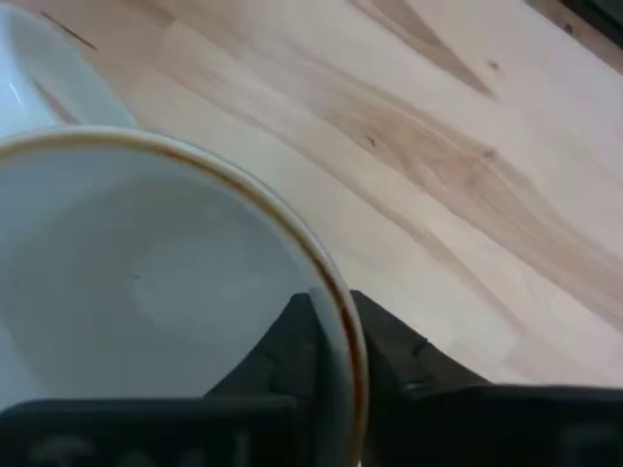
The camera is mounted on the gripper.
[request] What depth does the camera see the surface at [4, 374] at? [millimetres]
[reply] 113 mm.
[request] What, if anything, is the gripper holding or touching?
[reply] A white dish with a brown rim
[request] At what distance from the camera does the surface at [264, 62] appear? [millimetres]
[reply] 178 mm.
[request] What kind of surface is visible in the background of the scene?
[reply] The surface is light-coloured wood with visible grain and knots.
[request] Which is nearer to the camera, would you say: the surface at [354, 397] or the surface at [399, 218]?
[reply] The surface at [354, 397].
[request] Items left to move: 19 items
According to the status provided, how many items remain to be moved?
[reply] 19 items
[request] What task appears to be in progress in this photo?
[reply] The gripper appears to be handling a piece of white, brown-rimmed dishware.
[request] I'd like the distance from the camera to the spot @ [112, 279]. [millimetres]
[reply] 117 mm.
